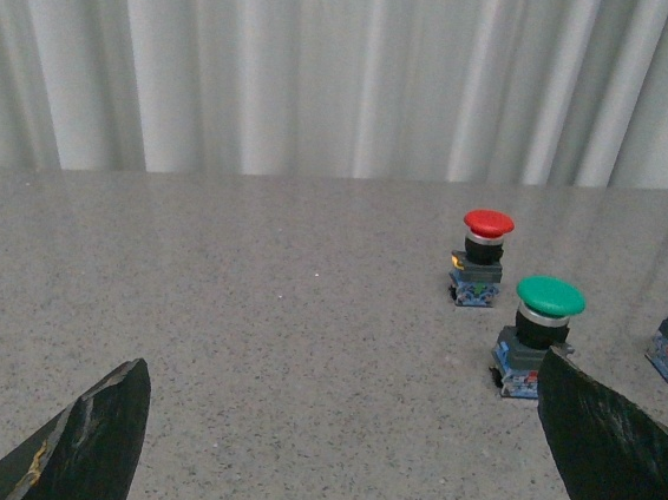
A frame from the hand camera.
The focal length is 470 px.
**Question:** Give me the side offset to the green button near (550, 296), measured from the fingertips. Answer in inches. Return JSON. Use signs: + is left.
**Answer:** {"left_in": -5.6}

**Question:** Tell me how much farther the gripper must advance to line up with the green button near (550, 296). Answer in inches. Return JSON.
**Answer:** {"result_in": 5.9}

